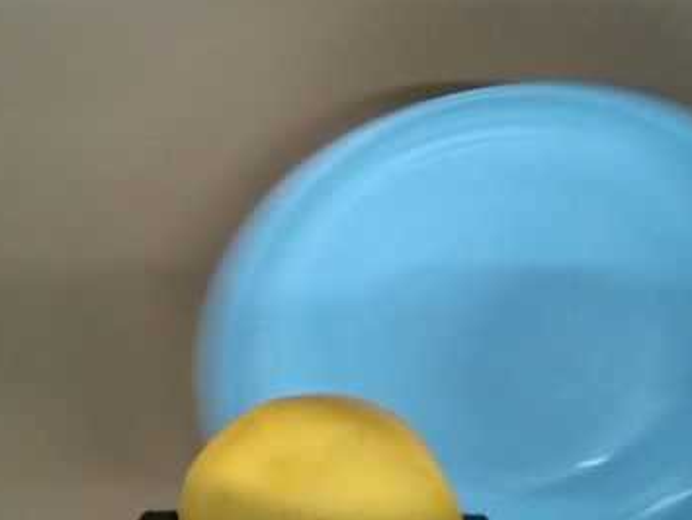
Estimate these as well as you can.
Q: how far point (75, 335) from the light-blue plate seen at (560, 313)
Give it in millimeters. Reply in plain English.
A: Around 172 millimetres.
Q: how far point (120, 298) from point (157, 284)
Give it in millimeters. Reply in plain English.
A: Around 15 millimetres.
Q: how far point (395, 278) from point (284, 186)
Give it in millimeters. Reply in plain English.
A: Around 50 millimetres.
Q: how far point (483, 270) from point (530, 194)
Give it in millimeters. Reply in plain English.
A: Around 30 millimetres.
Q: Camera-to-light-blue plate seen at (560, 313) range? Give it in millimeters. Reply in plain English.
A: Maybe 256 millimetres.
